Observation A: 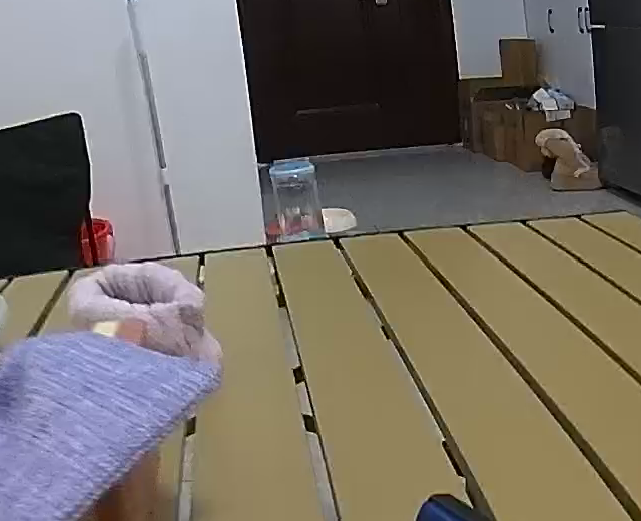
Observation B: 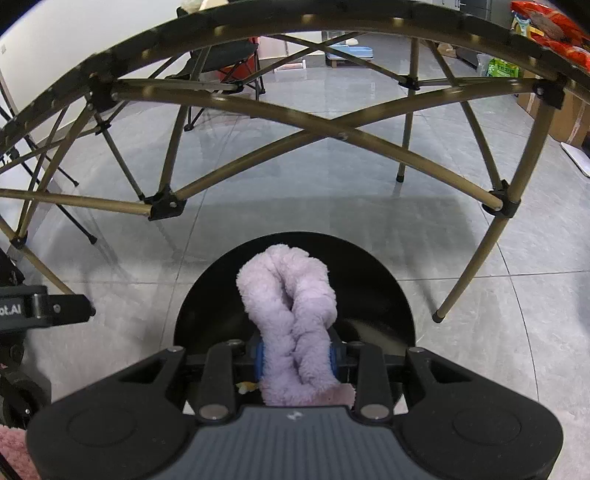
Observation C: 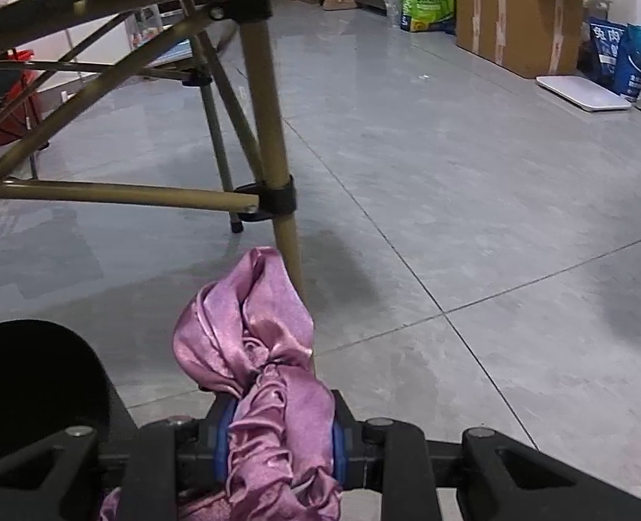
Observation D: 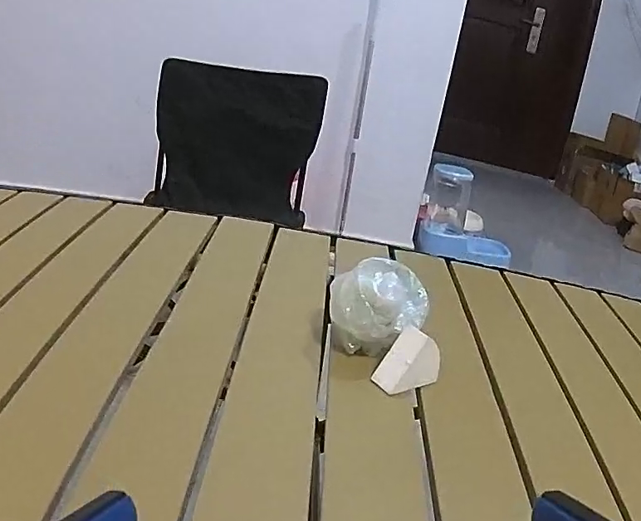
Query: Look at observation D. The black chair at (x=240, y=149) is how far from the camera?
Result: 1.32m
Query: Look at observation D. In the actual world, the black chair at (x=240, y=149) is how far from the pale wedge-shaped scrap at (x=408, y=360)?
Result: 1.01m
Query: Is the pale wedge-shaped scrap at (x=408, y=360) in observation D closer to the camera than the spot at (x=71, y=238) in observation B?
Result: yes
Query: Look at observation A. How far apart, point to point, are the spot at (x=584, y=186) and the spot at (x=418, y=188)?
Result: 0.74m
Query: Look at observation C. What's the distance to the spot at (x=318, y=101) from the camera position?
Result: 1.36m
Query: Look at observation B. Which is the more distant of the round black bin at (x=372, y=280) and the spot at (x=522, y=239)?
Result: the spot at (x=522, y=239)
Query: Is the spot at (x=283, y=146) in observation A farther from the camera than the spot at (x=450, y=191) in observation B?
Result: yes
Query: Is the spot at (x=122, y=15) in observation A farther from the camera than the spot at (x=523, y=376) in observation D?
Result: yes
